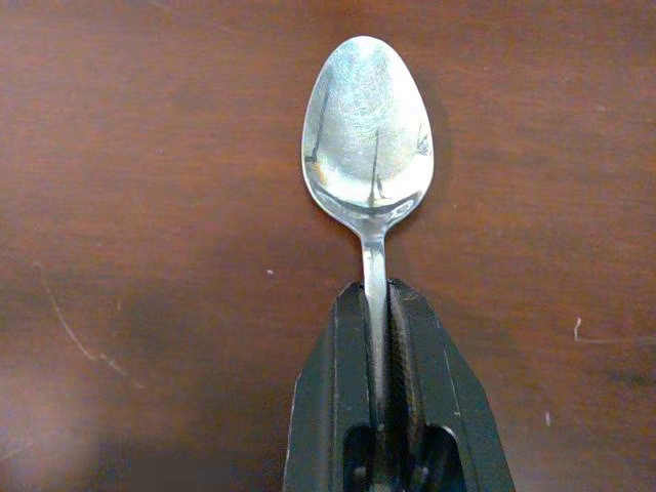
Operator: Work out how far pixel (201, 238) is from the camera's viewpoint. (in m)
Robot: around 0.115 meters
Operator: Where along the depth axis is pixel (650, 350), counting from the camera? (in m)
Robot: around 0.107 meters
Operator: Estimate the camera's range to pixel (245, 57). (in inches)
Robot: around 5.6 inches
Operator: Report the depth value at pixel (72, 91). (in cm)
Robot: around 13.6 centimeters
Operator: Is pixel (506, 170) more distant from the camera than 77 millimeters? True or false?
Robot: true
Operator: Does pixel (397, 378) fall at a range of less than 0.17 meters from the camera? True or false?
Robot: true
